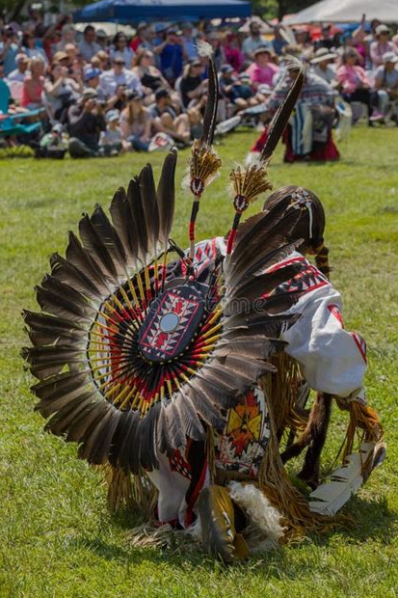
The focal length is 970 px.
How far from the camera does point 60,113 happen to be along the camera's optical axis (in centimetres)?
1433

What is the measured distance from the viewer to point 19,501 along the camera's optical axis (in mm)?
3574

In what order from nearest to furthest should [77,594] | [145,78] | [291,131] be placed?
1. [77,594]
2. [291,131]
3. [145,78]

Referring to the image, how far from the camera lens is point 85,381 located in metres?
3.21

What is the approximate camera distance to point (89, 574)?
303 centimetres

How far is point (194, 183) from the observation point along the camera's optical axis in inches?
127

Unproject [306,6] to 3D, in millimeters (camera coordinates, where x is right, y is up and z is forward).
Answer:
(5182, 14045, 46854)

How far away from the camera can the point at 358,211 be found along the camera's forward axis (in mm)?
8891

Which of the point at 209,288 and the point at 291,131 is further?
the point at 291,131

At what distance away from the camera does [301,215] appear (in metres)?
3.28

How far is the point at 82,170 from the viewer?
468 inches

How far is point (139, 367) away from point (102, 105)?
1163cm

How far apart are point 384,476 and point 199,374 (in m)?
1.16

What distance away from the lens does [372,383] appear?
15.6 feet

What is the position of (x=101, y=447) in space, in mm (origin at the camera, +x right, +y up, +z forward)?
(-308, -468, 3079)

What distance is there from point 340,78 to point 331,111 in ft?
19.5

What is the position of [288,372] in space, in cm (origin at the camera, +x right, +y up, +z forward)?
(31, -25, 336)

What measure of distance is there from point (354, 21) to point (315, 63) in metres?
12.0

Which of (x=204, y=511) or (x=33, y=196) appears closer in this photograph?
(x=204, y=511)

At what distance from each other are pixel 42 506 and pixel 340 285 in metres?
3.53

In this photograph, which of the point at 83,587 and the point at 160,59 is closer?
the point at 83,587

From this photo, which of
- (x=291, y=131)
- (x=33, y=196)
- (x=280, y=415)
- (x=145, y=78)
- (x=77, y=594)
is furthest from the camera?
(x=145, y=78)

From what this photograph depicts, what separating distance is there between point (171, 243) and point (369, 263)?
4.14 m
